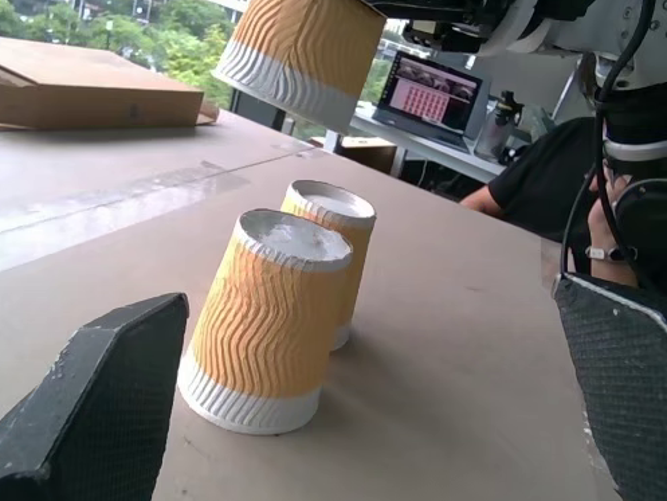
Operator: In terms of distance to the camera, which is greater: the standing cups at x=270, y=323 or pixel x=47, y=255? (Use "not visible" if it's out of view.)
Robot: Pixel x=47, y=255.
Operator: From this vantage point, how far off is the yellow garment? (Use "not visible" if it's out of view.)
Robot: not visible
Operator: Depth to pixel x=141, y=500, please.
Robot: 0.075 meters.
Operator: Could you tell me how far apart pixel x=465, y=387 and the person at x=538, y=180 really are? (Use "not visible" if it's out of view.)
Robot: 0.810 meters.
